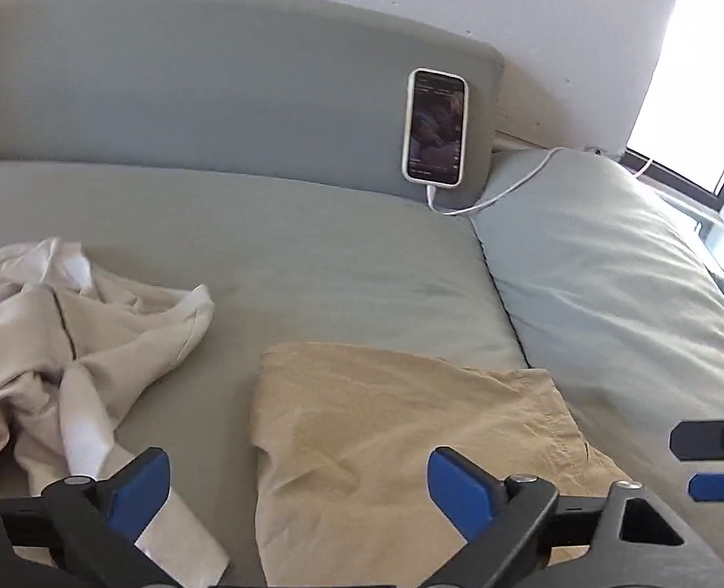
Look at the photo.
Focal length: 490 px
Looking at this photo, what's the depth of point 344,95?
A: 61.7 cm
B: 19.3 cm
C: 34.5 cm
A: 61.7 cm
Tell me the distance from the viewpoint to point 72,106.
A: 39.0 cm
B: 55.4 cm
B: 55.4 cm
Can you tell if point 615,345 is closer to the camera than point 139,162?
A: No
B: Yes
B: Yes
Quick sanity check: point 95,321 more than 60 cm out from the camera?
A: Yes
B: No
B: No
